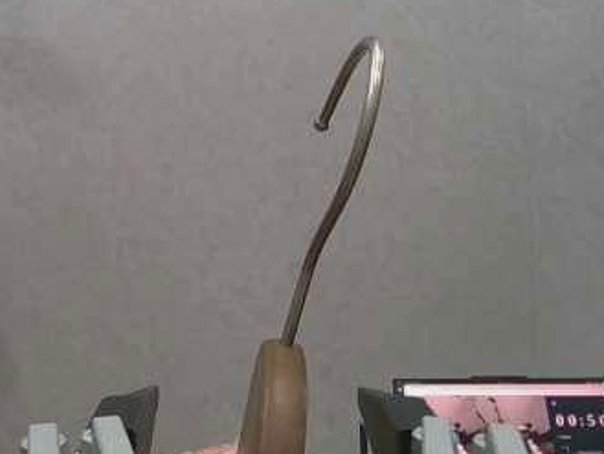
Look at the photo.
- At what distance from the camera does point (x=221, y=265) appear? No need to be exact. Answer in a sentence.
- The distance from the camera to point (x=221, y=265) comes out to 5 feet.
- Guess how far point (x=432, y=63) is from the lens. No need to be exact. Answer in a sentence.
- From the lens, point (x=432, y=63) is about 5 feet away.
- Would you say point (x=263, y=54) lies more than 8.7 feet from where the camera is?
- Nope.
